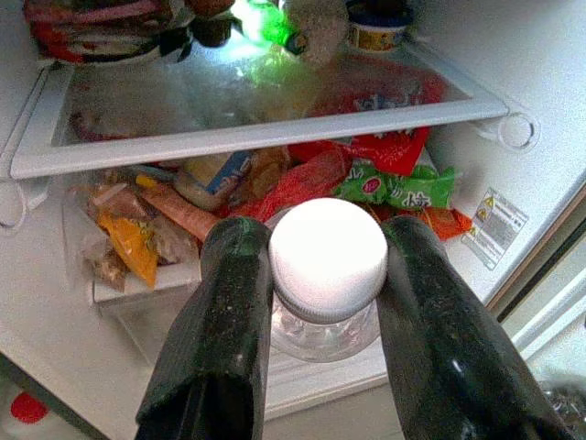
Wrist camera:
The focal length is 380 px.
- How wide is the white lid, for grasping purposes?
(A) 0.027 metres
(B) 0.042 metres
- A
